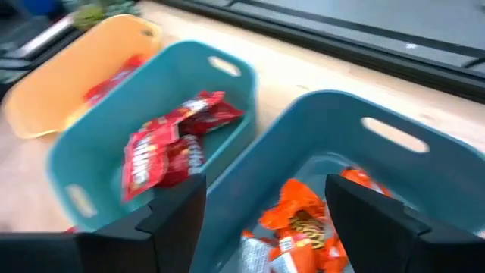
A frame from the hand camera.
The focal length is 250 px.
the teal bin at [424, 174] lateral displacement from the fingertips = Right by 12.1 centimeters.
end effector approach offset of the teal bin at [424, 174] = 6.0 centimeters.
